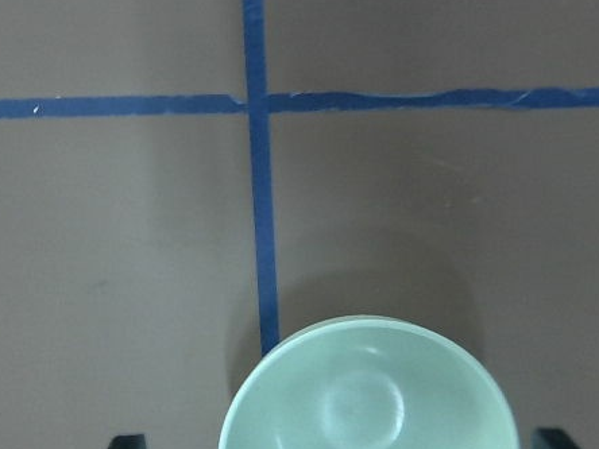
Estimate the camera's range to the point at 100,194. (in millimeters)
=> 310 millimeters.
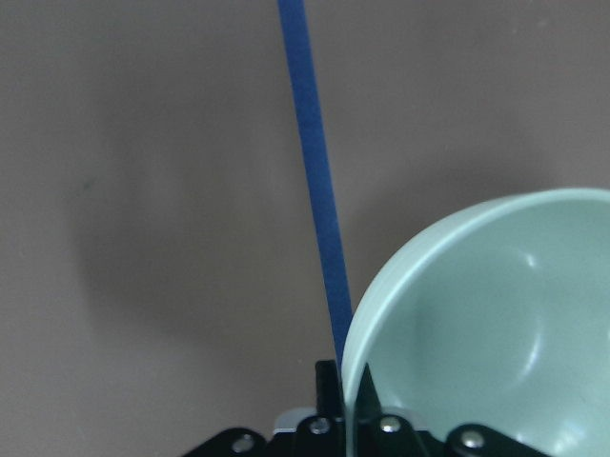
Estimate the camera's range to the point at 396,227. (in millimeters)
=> 188 millimeters.
